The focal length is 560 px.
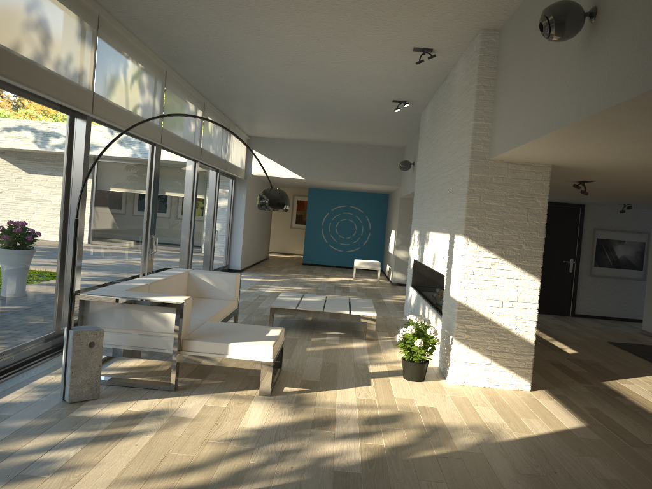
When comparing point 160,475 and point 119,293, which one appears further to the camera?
point 119,293

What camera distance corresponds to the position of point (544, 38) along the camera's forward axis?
11.9 ft

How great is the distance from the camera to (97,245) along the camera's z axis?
549 centimetres

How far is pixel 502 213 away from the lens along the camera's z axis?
4.82 metres

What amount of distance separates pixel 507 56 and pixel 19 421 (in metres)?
4.26

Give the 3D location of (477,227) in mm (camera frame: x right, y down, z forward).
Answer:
(1298, -82, 4828)

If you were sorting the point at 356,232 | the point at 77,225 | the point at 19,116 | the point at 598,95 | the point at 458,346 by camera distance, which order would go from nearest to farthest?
the point at 598,95
the point at 77,225
the point at 19,116
the point at 458,346
the point at 356,232

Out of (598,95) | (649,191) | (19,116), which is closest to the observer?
(598,95)

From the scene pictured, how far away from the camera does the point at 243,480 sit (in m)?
2.82

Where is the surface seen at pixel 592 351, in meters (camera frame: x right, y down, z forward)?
(3.24, 1.39, 6.87)

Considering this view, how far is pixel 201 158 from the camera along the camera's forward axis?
8.81m

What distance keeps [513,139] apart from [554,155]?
1.24ft

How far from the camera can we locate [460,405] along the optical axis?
169 inches

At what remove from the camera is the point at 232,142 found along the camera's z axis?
11036 mm

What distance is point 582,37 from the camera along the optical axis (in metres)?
2.99

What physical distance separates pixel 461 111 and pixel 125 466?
412 centimetres

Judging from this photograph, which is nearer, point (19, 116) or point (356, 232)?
point (19, 116)

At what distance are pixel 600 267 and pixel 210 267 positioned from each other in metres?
6.98

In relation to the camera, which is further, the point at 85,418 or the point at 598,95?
the point at 85,418

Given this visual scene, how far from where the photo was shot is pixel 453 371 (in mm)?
4867

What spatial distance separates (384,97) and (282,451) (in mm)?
5524

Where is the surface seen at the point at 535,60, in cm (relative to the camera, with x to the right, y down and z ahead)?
(139, -118, 376)

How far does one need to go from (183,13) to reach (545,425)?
4468mm
